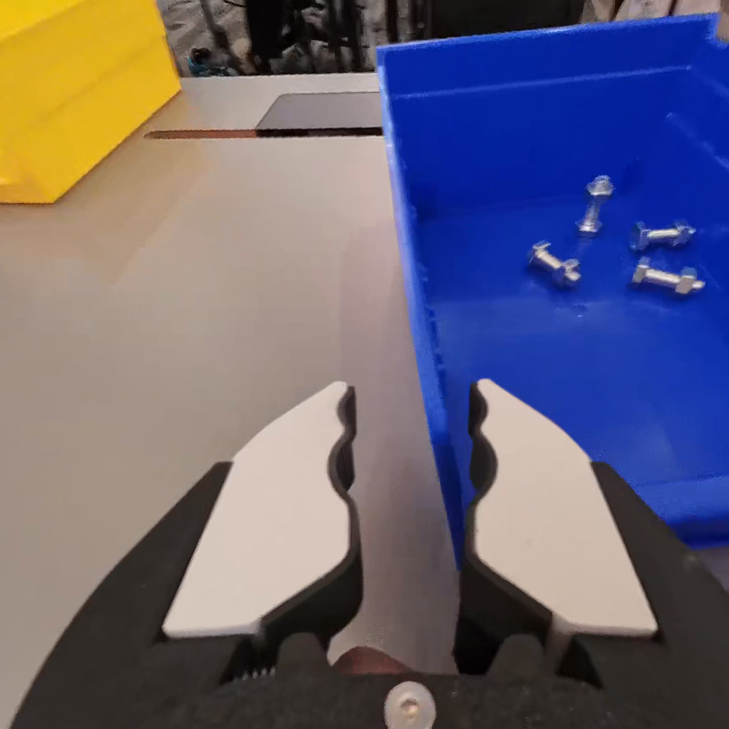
point (532, 573) z distance from camera: 6.2 cm
estimated 3D distance, point (581, 571) to point (63, 47): 55.3 cm
closer to viewer point (265, 330) vs point (63, 47): point (265, 330)
point (11, 112) observed depth: 39.1 cm
